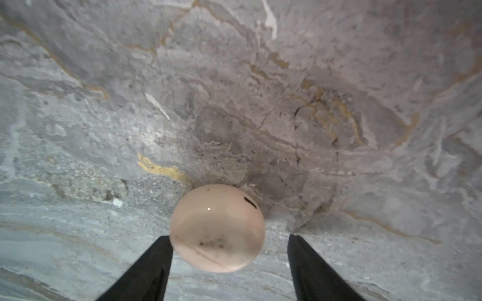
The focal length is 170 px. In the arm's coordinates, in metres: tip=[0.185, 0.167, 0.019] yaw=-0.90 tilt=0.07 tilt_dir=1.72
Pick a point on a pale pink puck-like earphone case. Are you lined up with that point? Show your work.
Pale pink puck-like earphone case: at (217, 226)
Where the gripper would land: (232, 244)
Error right in the picture: about -0.007 m
Error up in the picture: about 0.023 m
Picture right, in the arm's axes = (cos(yaw), sin(yaw)) = (cos(-0.90), sin(-0.90)) = (0.622, -0.783)
Picture up, in the arm's axes = (-sin(yaw), cos(yaw)) = (0.783, 0.622)
Move = error right * picture right + error up * picture up = -0.007 * (0.622, -0.783) + 0.023 * (0.783, 0.622) = (0.014, 0.020) m
New position = tip + move = (0.185, 0.167) + (0.014, 0.020) = (0.199, 0.187) m
Distance to move = sqrt(0.014^2 + 0.020^2) = 0.024 m
Lined up (within 0.02 m)? 0.024 >= 0.02, so no
